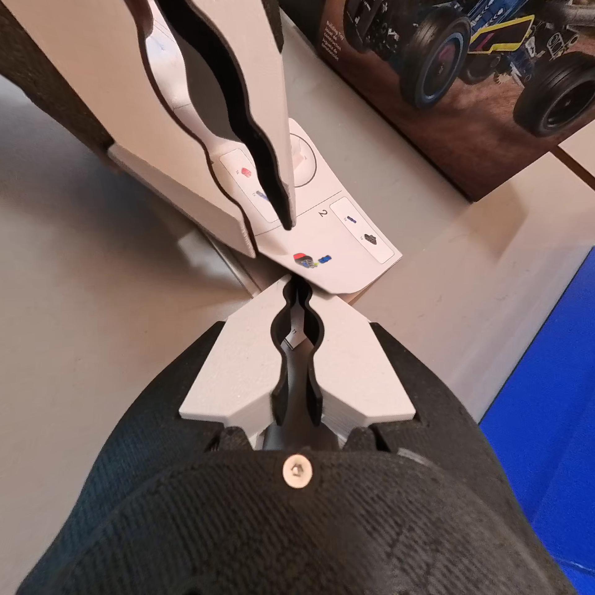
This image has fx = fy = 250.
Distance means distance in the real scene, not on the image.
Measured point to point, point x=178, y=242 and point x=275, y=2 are 11.0 cm apart.
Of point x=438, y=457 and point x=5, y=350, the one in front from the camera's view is point x=438, y=457.
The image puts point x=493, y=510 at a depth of 4.8 cm.
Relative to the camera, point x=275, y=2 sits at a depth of 8.5 cm.
